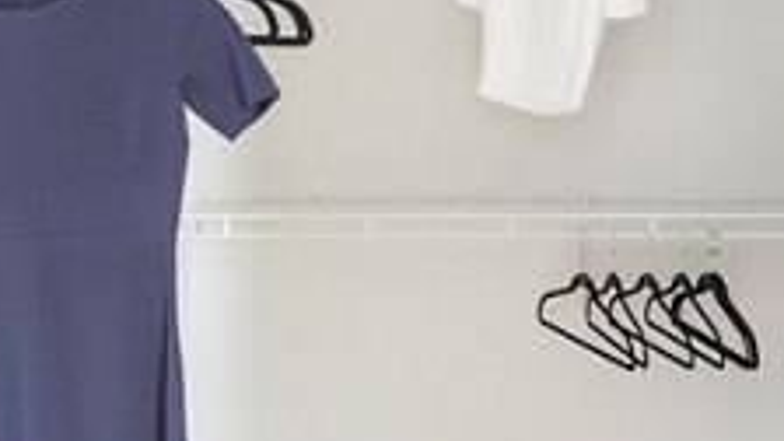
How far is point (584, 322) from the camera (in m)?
2.713
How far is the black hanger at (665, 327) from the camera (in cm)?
271.3
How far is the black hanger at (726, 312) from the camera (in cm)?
261.1
